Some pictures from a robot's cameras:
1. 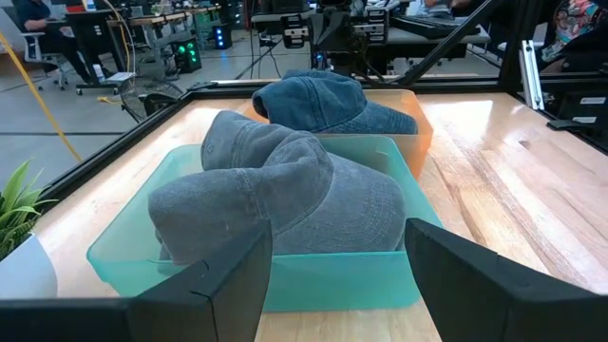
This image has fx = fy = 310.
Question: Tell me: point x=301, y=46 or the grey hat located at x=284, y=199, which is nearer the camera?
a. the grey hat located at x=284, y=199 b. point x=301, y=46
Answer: a

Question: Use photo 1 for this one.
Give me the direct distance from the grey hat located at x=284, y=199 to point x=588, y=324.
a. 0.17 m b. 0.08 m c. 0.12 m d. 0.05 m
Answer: a

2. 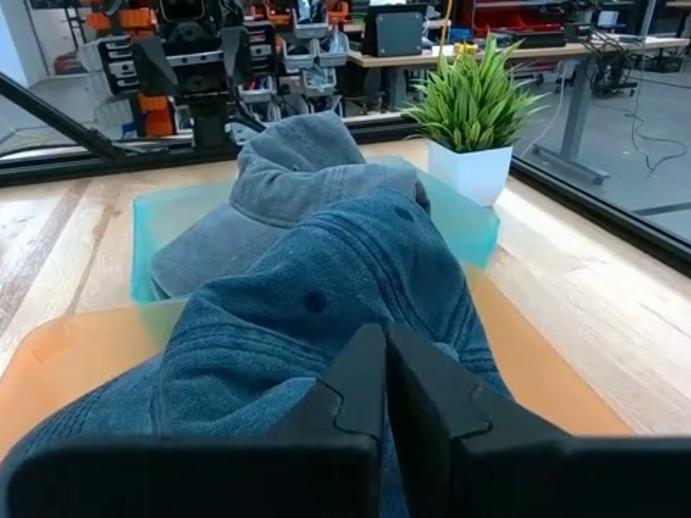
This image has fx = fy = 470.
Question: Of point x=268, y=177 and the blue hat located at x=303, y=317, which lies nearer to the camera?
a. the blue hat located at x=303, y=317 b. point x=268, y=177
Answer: a

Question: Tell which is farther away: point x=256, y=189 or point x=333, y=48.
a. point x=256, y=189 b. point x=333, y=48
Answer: b

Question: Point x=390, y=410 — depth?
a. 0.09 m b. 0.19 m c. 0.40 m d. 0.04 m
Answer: a

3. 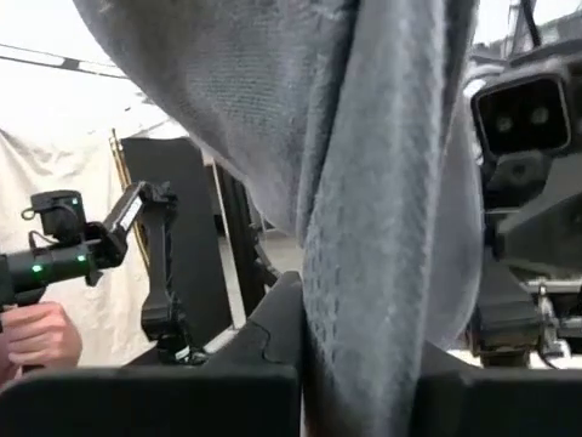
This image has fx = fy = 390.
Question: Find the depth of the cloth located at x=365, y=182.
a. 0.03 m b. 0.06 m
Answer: b

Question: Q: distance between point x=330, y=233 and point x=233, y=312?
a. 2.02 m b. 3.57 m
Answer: b

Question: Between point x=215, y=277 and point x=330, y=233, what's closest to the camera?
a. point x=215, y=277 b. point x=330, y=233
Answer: b

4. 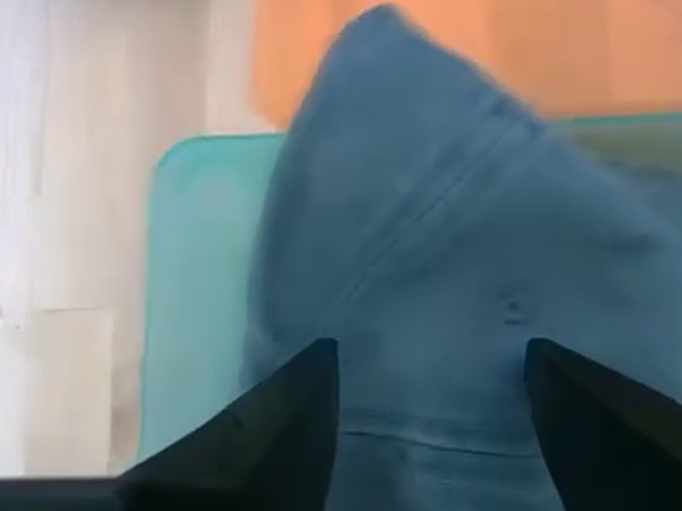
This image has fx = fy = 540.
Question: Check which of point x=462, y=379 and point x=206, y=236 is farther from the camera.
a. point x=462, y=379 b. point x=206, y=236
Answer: b

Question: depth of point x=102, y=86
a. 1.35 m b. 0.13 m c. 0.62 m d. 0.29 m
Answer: d

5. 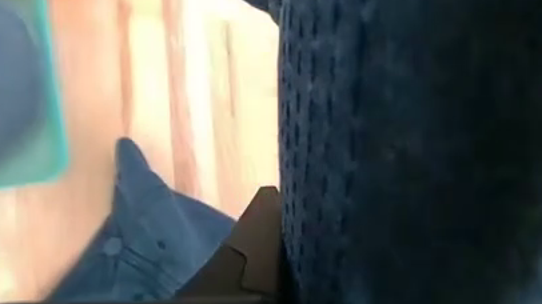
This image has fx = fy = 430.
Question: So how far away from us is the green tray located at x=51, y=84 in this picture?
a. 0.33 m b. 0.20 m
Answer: a

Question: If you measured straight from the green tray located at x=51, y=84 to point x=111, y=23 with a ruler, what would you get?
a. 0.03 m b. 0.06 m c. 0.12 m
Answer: c

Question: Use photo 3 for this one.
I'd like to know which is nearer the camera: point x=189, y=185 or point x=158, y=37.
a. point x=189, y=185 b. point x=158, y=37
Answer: b

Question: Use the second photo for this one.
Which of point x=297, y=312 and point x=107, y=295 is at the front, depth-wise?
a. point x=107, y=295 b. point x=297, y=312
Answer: b

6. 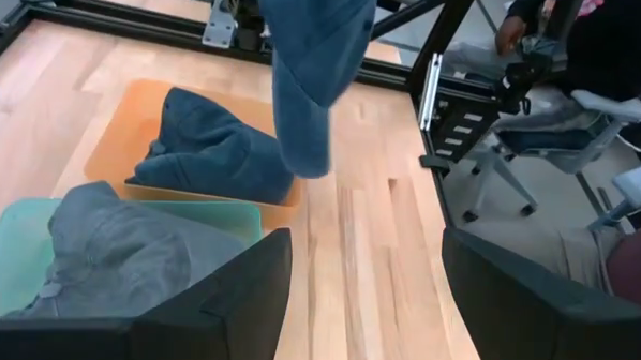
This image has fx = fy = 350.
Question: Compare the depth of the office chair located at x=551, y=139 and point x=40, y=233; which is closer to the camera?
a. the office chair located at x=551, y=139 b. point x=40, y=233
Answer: b

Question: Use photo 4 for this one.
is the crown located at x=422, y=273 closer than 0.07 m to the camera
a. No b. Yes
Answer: a

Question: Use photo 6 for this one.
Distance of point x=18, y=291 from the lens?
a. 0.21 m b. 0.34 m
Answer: b

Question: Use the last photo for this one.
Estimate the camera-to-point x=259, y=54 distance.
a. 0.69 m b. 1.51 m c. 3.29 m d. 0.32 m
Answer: a

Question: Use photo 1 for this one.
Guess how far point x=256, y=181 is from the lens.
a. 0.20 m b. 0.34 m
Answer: a

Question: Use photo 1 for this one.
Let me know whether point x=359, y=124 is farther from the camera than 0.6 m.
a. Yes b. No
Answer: b

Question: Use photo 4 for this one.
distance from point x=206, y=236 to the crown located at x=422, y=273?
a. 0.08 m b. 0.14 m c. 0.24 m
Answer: a

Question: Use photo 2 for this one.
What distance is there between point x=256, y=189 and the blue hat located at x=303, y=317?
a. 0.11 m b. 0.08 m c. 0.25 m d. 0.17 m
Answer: d

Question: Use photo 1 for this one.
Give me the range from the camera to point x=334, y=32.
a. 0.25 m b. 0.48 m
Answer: b

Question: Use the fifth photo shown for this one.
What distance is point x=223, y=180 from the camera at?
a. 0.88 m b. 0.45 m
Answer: b

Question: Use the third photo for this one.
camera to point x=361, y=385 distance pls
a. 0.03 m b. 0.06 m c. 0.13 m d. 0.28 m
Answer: b

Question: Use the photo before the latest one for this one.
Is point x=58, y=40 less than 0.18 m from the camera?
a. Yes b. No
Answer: b

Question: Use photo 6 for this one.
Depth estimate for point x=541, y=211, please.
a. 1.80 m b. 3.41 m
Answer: a

